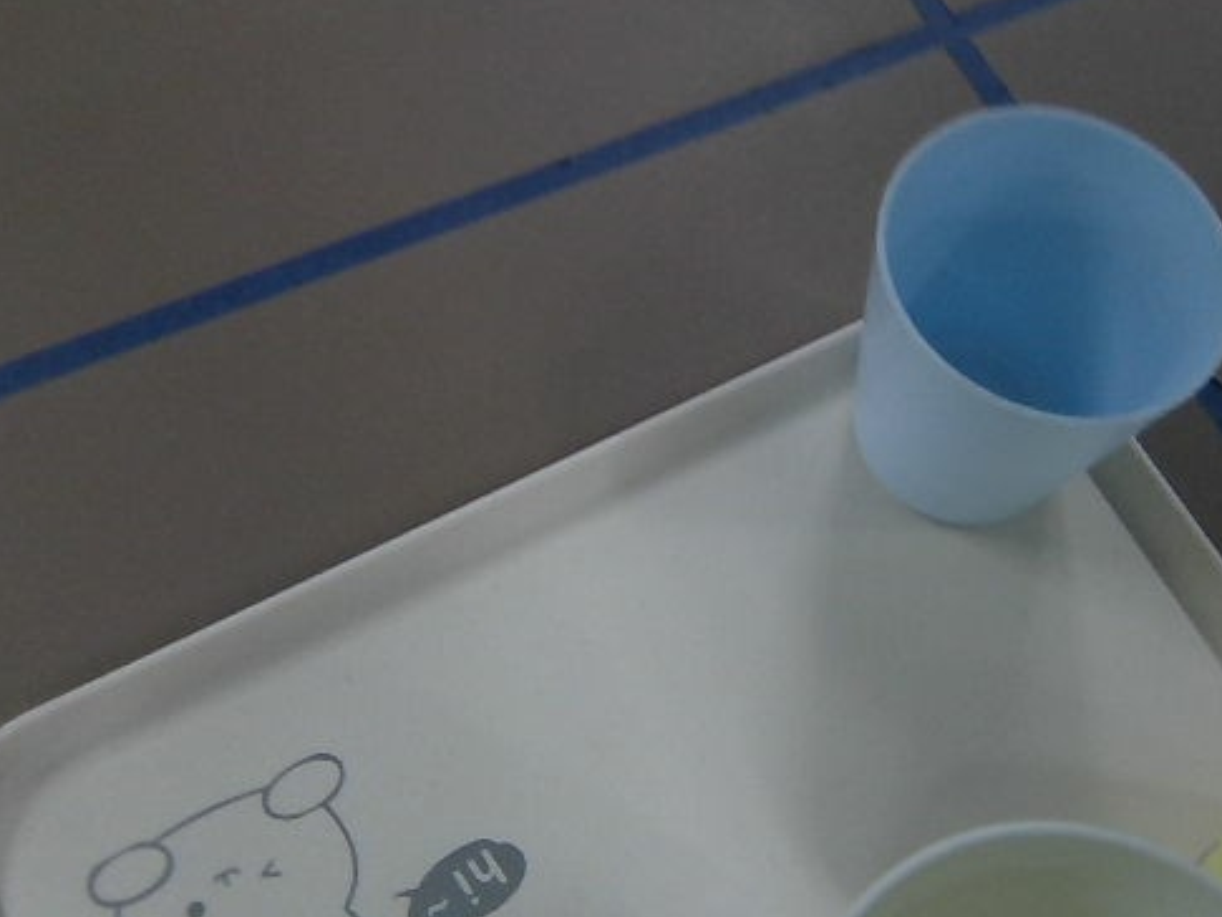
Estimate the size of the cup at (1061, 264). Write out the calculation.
Physical size ≈ 9.0 cm
Edges: (858, 404), (1188, 178)
Size in the image = √((1188 - 858)² + (404 - 178)²) = 400 px
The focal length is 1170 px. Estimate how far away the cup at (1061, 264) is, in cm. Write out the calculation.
Distance = focal length · physical size / size in the image = 1170 · 9.0 / 400 = 26.3 cm
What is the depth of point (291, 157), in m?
0.34
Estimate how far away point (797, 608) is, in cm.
29.9
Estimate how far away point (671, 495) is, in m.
0.31
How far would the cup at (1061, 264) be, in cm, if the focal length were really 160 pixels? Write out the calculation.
Distance = focal length · physical size / size in the image = 160 · 9.0 / 400 = 3.6 cm
